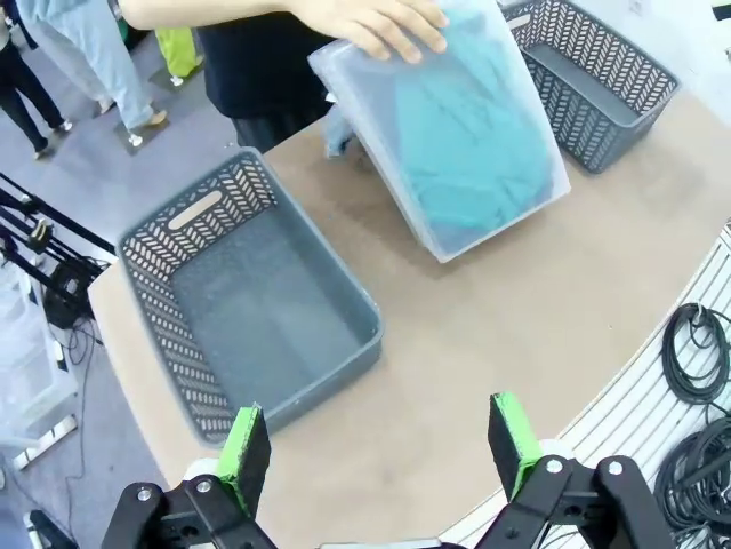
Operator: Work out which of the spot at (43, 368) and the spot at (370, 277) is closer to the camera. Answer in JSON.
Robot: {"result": "spot at (370, 277)"}
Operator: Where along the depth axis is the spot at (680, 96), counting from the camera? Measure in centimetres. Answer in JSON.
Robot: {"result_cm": 61.9}
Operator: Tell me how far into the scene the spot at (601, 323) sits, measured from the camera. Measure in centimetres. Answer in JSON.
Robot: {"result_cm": 48.4}
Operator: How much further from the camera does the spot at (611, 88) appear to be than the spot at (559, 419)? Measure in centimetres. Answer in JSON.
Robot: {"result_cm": 17.2}
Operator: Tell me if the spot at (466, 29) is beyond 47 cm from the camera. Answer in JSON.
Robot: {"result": false}
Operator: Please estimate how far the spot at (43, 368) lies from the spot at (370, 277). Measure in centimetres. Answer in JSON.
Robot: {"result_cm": 179.3}
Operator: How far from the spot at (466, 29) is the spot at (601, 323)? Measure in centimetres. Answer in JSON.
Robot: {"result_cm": 39.8}
